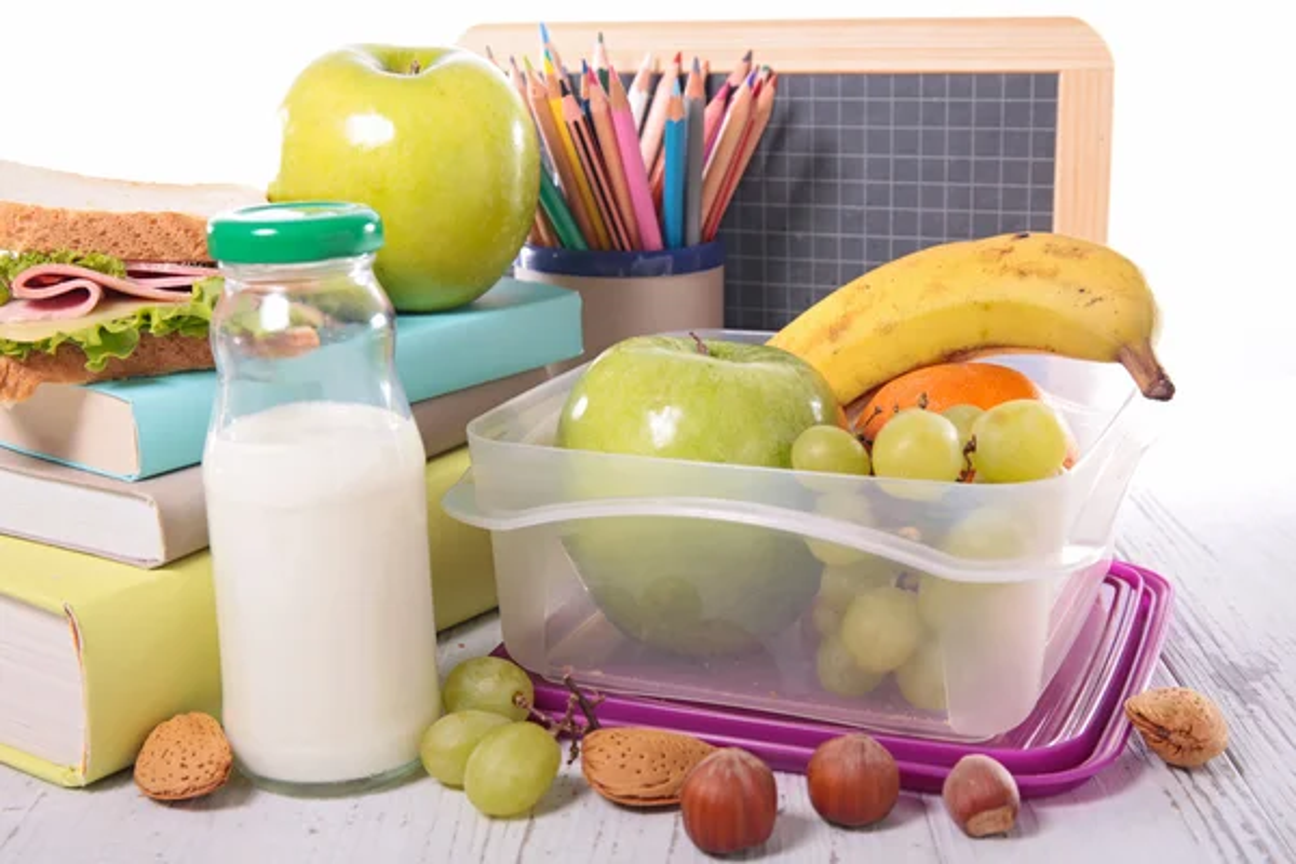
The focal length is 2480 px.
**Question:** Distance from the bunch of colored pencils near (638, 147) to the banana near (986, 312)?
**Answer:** 16.6 cm.

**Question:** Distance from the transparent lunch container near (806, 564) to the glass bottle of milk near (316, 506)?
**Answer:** 13.9 cm.

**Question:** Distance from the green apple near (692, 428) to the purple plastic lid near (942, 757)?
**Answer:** 11.6 cm.

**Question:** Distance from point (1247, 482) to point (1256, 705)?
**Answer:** 23.7 cm.

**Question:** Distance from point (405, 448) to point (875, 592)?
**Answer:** 13.8 cm.

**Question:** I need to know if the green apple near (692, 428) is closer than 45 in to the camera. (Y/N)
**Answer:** Y.

